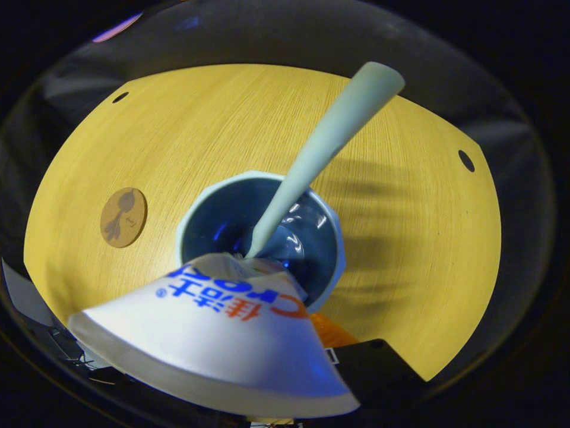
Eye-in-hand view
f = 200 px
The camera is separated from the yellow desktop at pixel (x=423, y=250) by 0.186 m.
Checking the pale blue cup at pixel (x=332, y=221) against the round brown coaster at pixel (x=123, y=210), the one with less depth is the pale blue cup.
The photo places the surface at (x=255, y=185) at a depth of 0.094 m.
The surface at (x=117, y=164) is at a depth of 0.198 m.
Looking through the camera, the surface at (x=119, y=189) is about 0.187 m away.
